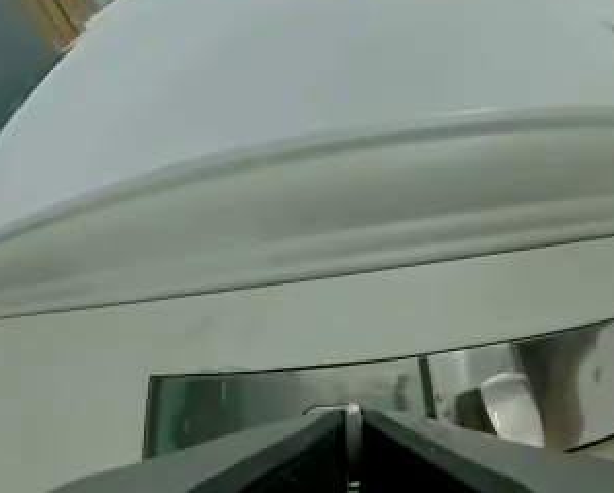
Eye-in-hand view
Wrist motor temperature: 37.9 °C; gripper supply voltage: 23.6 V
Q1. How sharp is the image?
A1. Soft and somewhat blurry

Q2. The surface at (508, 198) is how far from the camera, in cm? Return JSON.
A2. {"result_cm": 18.9}

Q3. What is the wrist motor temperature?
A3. The wrist motor temperature is 37.9 °C.

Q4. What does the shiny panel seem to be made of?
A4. Metal, or a metallic finish

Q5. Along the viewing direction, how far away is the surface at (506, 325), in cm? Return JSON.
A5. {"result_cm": 15.4}

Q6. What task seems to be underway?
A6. The gripper seems to be reaching toward the control panel of a white appliance, perhaps to work its knob.

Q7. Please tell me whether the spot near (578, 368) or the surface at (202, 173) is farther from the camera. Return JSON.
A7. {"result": "surface at (202, 173)"}

